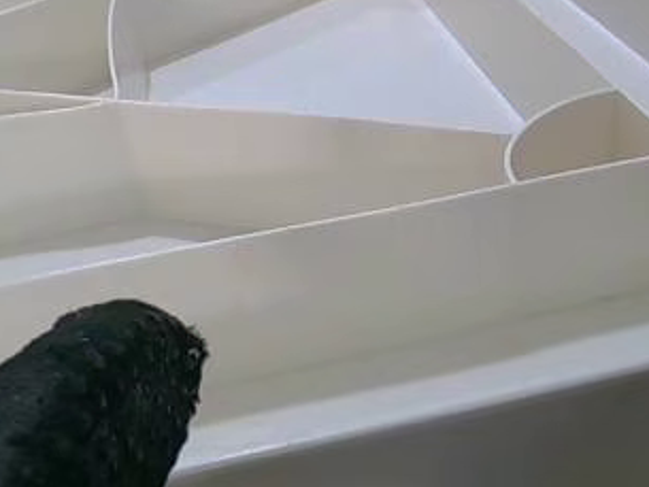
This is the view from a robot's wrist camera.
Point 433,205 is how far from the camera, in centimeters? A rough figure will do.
Somewhere near 15 cm.

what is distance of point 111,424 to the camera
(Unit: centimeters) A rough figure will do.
8 cm, roughly.

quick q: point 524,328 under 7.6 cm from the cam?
No

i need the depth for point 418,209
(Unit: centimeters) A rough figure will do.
I'd estimate 15 cm.

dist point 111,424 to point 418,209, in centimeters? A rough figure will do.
It comes to 8 cm.

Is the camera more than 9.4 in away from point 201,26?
Yes

